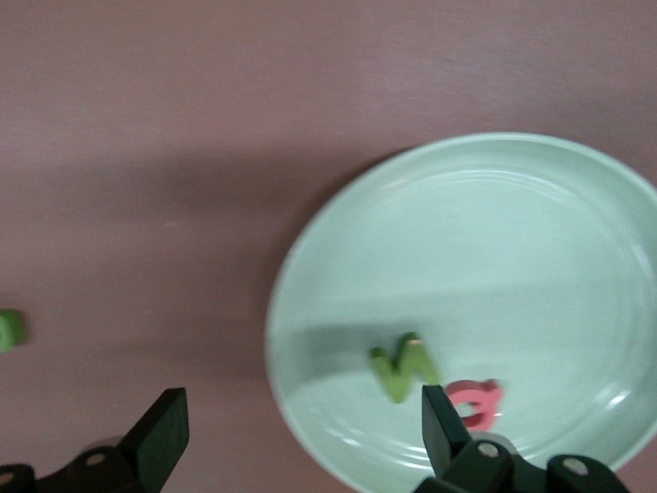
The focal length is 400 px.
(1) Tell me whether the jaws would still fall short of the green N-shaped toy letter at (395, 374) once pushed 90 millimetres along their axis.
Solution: nope
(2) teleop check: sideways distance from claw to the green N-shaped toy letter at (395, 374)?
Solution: From here, 45 millimetres right.
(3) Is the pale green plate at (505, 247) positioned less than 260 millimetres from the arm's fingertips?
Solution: yep
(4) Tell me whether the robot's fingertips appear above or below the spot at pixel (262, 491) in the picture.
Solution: In the picture, the robot's fingertips are above the spot at pixel (262, 491).
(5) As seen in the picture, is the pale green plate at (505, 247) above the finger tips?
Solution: Yep.
